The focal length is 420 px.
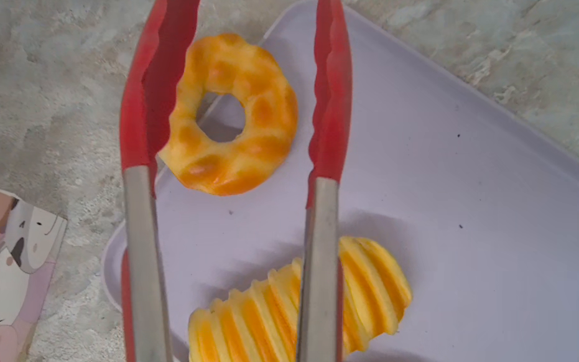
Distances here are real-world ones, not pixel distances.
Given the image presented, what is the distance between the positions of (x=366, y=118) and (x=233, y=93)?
10.1 cm

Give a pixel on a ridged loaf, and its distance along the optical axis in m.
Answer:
(241, 344), 0.242 m

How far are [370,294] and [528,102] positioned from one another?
18.9 centimetres

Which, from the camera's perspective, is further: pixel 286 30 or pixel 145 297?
pixel 286 30

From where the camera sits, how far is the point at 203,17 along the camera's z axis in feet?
1.160

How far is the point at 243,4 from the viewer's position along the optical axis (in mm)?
358

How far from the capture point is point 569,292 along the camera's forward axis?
30.1 centimetres

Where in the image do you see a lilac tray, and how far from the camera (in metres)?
[568,298], 0.300 metres

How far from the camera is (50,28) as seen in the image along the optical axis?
0.347 meters

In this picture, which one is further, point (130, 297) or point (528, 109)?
point (528, 109)

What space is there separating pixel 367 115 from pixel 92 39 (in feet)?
0.757

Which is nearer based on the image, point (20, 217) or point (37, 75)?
point (20, 217)

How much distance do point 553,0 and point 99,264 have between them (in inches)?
15.35

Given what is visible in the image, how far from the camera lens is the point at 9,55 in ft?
1.114

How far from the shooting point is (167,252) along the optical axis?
0.297 metres

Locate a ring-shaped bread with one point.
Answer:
[235,127]

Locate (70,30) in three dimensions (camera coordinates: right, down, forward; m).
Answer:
(-0.186, -0.117, 0.347)

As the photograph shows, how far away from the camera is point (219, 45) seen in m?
0.298

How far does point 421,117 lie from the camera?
1.088ft

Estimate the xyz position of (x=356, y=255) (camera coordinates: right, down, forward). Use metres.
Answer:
(0.039, 0.045, 0.266)
